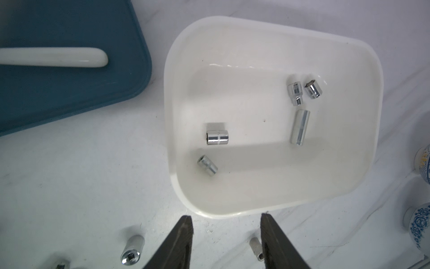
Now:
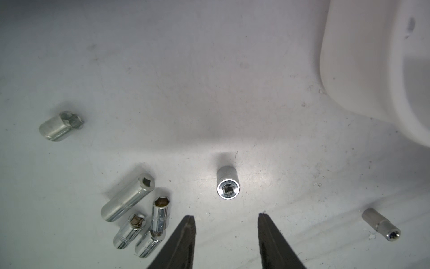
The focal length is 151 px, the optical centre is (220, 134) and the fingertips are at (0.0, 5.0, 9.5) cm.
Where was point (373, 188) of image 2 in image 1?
[250, 223]
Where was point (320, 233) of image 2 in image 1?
[223, 266]
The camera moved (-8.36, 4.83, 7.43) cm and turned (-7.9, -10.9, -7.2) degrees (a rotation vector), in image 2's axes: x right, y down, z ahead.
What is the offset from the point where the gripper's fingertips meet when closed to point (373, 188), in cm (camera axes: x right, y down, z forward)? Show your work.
Same point in image 1: (250, 223)
Lens distortion: small
Corrected for the turn = (250, 223) rotated by (7.9, 10.9, 7.2) degrees = (268, 205)
Parallax in x = 268 - 373 = -105 px
Pixels from centre = 268 - 220 = 48 px
Depth = (focal length * move right - pixels from centre * move ahead) / parallax = (151 * (-8.36) - 48 * 7.43) / (-105) = (-1262.36 - 356.64) / (-105) = -1619 / (-105) = 15.4 cm
Right of the camera ~ 15.6 cm
Down from the camera ~ 5.1 cm
Offset = (right, down, depth) - fingertips = (15.6, 5.1, 15.4) - (0.0, 5.0, 9.5) = (15.6, 0.1, 5.9) cm
If I closed now, would that point be between the fingertips? no
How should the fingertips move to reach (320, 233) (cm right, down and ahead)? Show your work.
Same point in image 1: (223, 266)
Lens distortion: small
Corrected for the turn = (223, 266) rotated by (7.9, 10.9, 7.2) degrees = (236, 235)
Parallax in x = 236 - 320 = -84 px
Pixels from centre = 236 - 220 = 16 px
Depth = (focal length * move right - pixels from centre * move ahead) / parallax = (151 * (-8.36) - 16 * 7.43) / (-84) = (-1262.36 - 118.88) / (-84) = -1381.24 / (-84) = 16.4 cm
Right of the camera ~ 10.8 cm
Down from the camera ~ 10.1 cm
Offset = (right, down, depth) - fingertips = (10.8, 10.1, 16.4) - (0.0, 5.0, 9.5) = (10.8, 5.1, 6.9) cm
If I closed now, would that point be between the fingertips? no
